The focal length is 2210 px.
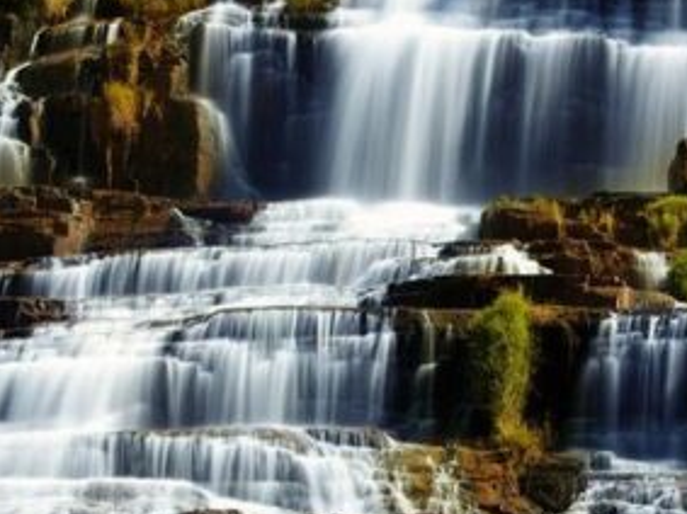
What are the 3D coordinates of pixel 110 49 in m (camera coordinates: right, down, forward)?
(-4.16, -3.71, 39.59)

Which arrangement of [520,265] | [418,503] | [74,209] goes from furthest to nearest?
[74,209] → [520,265] → [418,503]

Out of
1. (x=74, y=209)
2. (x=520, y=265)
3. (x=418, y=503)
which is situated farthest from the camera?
(x=74, y=209)

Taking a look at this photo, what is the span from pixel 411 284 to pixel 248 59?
1172cm

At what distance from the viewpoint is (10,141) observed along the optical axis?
39153 mm

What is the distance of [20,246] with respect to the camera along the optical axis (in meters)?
34.5

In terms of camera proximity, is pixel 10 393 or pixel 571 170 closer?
pixel 10 393

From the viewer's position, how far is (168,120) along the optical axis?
127 ft

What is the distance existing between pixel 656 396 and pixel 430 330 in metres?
2.83

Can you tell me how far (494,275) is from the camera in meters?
28.2

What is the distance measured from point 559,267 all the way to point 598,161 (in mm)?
8680

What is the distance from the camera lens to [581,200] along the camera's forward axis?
3383 centimetres

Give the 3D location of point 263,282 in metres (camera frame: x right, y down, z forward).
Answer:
(-1.14, 0.36, 31.32)

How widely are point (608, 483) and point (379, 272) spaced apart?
7.89m

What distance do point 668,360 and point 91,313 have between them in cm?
819

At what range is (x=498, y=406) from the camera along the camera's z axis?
25.6 m

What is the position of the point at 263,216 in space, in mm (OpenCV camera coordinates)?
(-1292, -645, 35658)

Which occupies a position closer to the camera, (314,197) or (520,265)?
(520,265)

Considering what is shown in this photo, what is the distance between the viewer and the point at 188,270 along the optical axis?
31625 mm

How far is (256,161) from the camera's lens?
39.2 m

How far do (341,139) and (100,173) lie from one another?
14.0 ft

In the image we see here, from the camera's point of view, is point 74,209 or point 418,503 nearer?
point 418,503

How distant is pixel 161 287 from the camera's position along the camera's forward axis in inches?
1239
